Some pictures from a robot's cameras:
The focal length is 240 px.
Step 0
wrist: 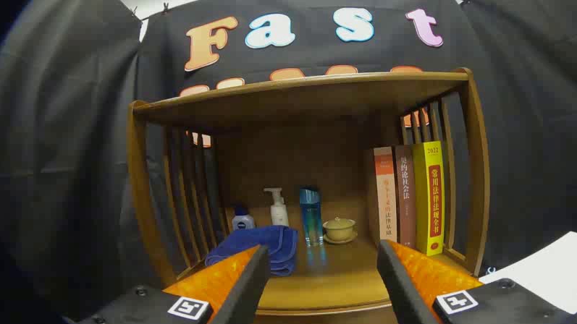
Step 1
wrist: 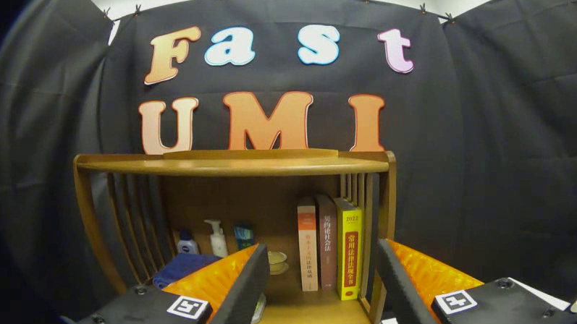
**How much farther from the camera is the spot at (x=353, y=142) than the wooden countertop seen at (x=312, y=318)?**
49.2 cm

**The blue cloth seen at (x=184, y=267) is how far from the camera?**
53.3 cm

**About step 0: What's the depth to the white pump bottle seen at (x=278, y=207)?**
63.6 cm

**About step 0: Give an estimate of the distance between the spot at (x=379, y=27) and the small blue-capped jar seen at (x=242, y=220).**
103.7 cm

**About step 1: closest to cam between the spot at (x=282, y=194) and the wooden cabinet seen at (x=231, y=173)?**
the wooden cabinet seen at (x=231, y=173)

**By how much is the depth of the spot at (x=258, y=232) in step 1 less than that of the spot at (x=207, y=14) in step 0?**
25.6 cm

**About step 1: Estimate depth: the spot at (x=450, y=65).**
87.7 cm

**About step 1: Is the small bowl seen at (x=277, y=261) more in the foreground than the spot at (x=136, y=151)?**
yes

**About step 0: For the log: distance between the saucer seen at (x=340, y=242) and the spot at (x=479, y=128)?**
45.5 cm

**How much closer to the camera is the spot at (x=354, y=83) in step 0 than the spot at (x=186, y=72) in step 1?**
57.9 cm

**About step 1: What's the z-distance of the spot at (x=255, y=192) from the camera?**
68.7 cm

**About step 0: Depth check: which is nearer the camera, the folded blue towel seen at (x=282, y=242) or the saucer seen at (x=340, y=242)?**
the folded blue towel

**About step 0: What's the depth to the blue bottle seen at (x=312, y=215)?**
60.5 cm

